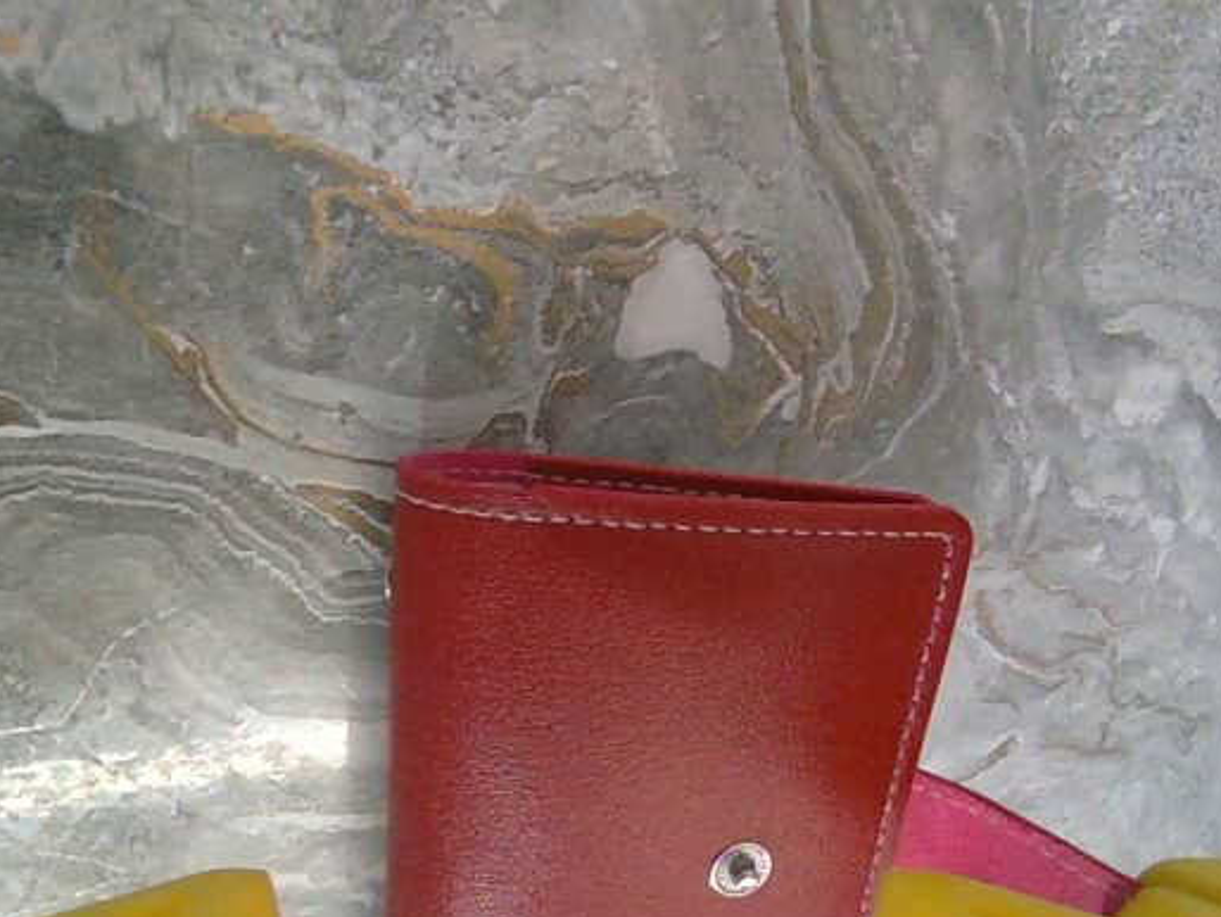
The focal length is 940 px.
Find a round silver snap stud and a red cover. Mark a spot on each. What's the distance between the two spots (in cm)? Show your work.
Round silver snap stud: at (744, 865), depth ≈ 13.1 cm
Red cover: at (659, 666), depth ≈ 11.6 cm
Gap in the image plane ≈ 3.3 cm
Depth gap = 13.1 - 11.6 = 1.5 cm
Distance = √(gap in the image plane² + depth gap²) = √(3.3² + 1.5²) = 3.6 cm
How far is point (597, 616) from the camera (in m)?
0.11
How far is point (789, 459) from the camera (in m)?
0.16
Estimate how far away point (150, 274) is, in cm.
10.2
